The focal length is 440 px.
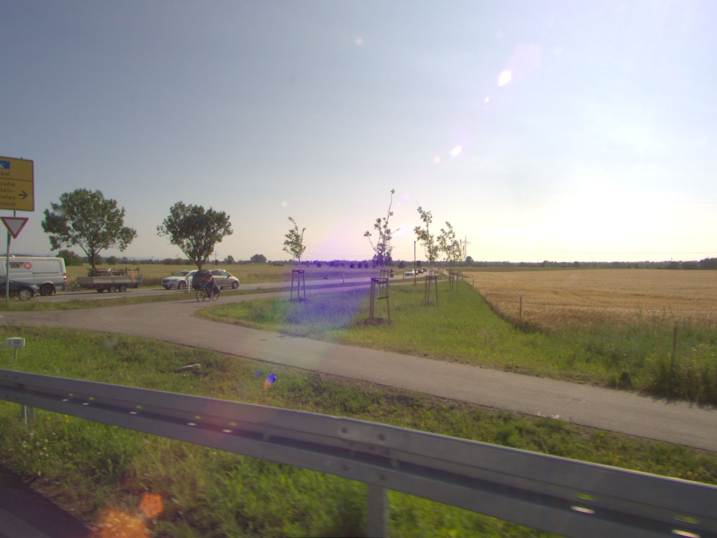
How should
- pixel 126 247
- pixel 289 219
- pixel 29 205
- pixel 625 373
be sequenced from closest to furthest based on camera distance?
pixel 625 373, pixel 29 205, pixel 289 219, pixel 126 247

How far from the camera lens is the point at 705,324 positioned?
18.6m

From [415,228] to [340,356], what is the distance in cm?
1781

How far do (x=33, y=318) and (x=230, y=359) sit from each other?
30.3ft

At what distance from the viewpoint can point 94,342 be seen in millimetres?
10798

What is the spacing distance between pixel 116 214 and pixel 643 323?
43.8m

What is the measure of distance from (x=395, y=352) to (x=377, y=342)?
4.26ft

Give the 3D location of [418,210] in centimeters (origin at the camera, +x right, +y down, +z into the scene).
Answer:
(364, -346, 2745)

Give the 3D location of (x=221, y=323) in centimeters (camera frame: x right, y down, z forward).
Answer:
(-484, 186, 1521)

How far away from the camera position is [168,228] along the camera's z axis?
2061 inches

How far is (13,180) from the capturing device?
48.0 ft

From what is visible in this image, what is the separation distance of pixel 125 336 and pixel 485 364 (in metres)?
9.43

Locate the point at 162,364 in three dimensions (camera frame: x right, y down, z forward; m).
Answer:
(-4.41, 2.06, 9.62)

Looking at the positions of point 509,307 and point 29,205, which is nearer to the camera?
point 29,205

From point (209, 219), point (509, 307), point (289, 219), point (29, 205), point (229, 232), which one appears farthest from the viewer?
point (229, 232)

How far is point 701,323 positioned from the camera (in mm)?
18802

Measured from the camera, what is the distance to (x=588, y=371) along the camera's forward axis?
10.8 m

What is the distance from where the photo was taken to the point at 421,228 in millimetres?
26504

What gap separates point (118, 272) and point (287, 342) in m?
23.4

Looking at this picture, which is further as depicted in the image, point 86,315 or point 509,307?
point 509,307

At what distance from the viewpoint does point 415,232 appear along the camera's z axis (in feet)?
91.1

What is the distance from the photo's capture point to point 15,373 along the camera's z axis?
6.17 meters
